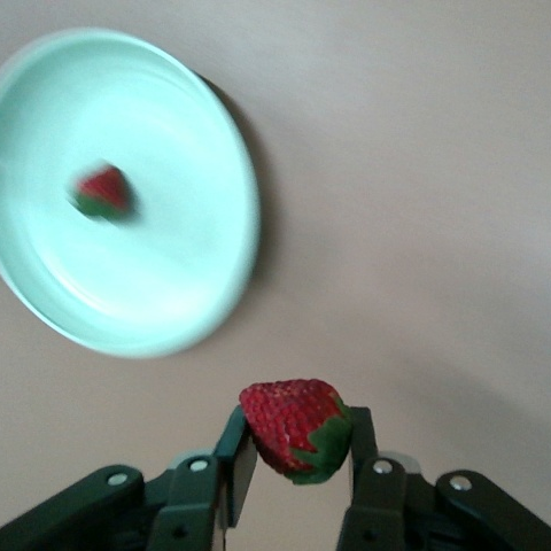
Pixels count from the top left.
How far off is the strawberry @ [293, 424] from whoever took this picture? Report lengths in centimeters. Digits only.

12.9

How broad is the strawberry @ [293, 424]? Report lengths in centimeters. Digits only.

3.0

